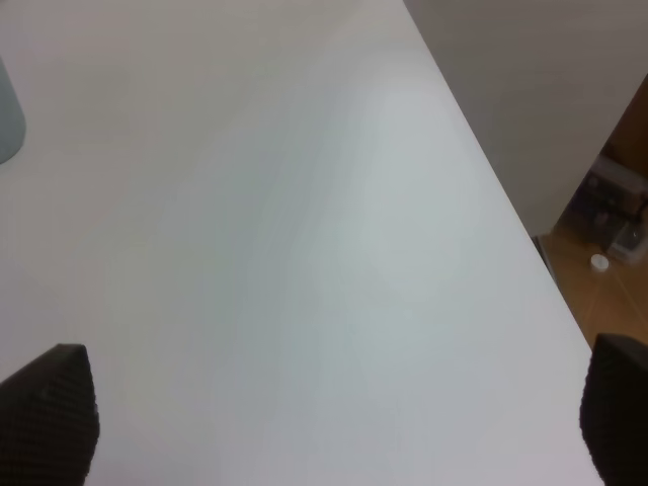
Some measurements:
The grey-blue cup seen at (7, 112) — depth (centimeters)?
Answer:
44.2 cm
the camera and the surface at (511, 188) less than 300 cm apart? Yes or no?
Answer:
yes
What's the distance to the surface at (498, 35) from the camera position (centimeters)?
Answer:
84.3 cm
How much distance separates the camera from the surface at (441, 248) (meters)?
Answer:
0.447 m
